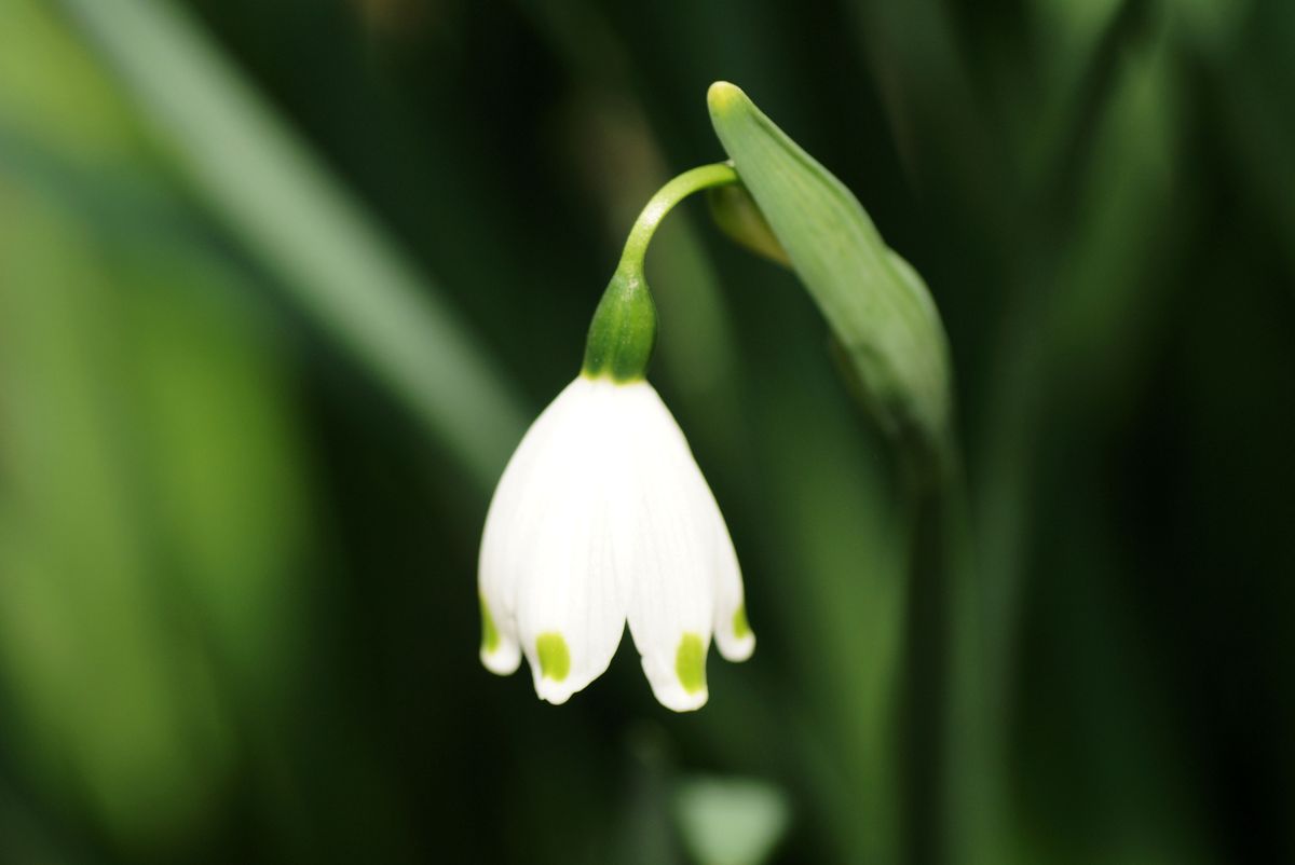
* **length (the green leaf near x=846, y=271):** 0.023 meters
* **width (the flower's bell shape near x=611, y=531):** 0.013 meters
* **Distance (the green leaf near x=846, y=271, the flower's bell shape near x=611, y=531):** 0.019 meters
* **object length the white petal near x=559, y=544:** 0.017 meters
